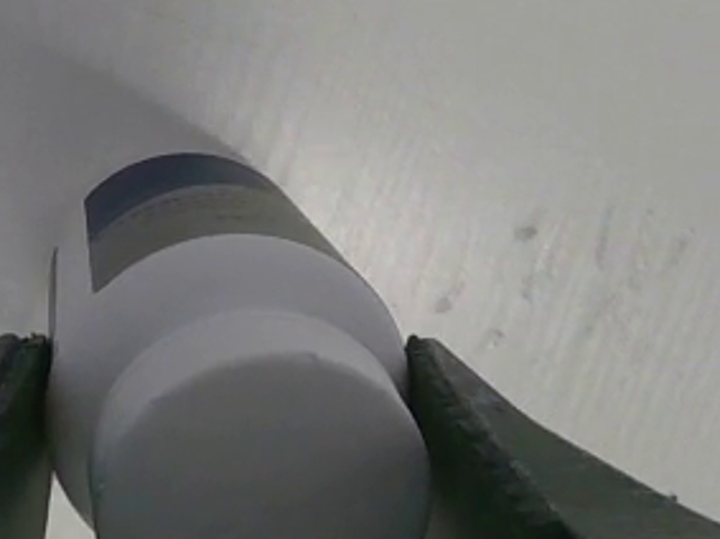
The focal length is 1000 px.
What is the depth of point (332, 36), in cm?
19.1
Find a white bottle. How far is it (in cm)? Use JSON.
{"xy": [235, 430], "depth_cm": 10.8}
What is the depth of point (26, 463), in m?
0.119
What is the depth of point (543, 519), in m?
0.080
